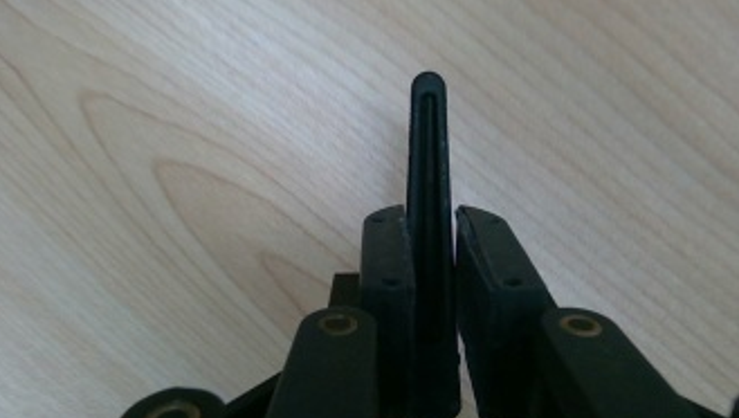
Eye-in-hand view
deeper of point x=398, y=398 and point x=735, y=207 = point x=735, y=207
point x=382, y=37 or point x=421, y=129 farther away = point x=382, y=37
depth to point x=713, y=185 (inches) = 5.6
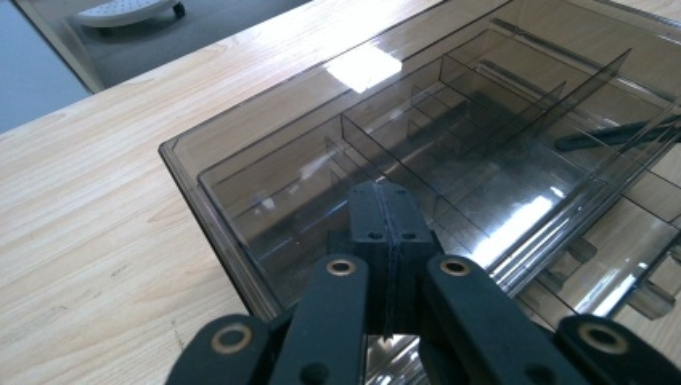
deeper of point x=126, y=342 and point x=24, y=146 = point x=24, y=146
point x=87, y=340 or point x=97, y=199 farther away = point x=97, y=199
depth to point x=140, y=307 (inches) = 8.4
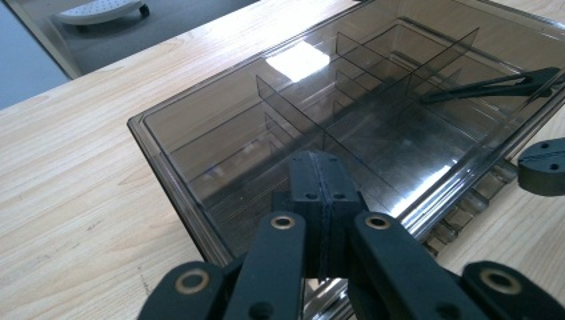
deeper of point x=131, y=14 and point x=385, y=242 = point x=131, y=14
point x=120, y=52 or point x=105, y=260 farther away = point x=120, y=52
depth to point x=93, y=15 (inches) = 53.7
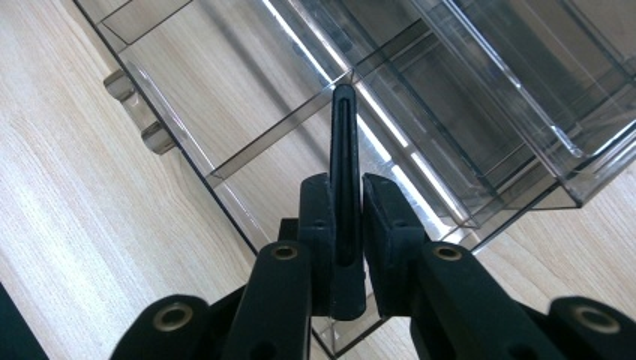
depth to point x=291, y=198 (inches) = 7.8
